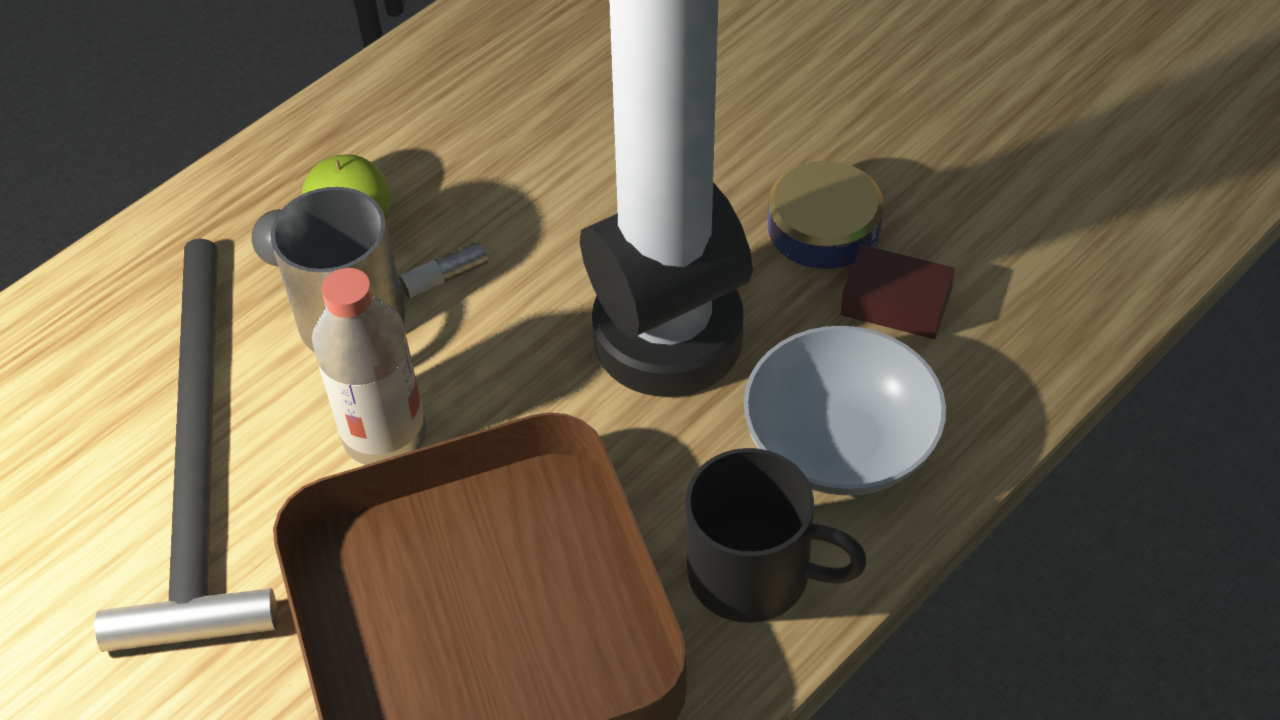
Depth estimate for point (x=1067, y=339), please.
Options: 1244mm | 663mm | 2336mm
1244mm

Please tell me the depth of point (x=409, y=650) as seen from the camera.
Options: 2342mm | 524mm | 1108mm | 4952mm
1108mm

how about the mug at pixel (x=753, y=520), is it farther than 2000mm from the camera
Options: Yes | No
No

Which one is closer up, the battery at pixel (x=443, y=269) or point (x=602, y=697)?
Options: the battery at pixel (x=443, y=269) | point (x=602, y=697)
point (x=602, y=697)

